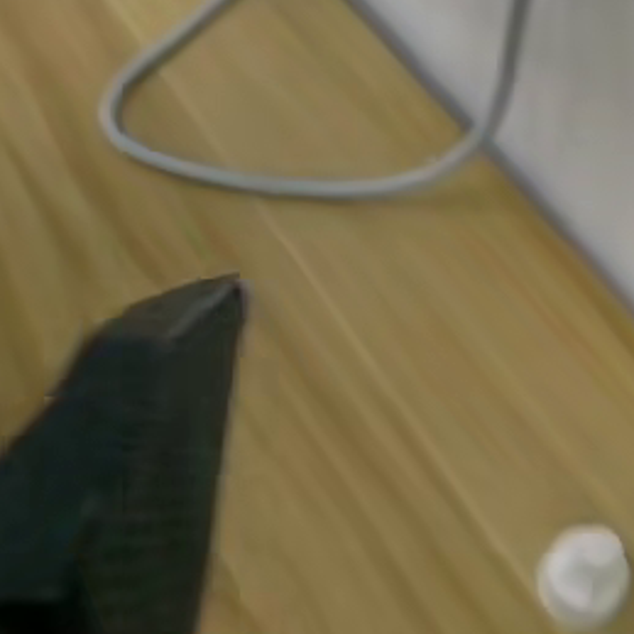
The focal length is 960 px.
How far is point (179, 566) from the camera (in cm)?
7.8
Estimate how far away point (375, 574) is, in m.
0.30
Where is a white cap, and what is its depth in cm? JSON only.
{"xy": [586, 574], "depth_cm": 30.4}
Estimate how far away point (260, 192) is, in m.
0.40
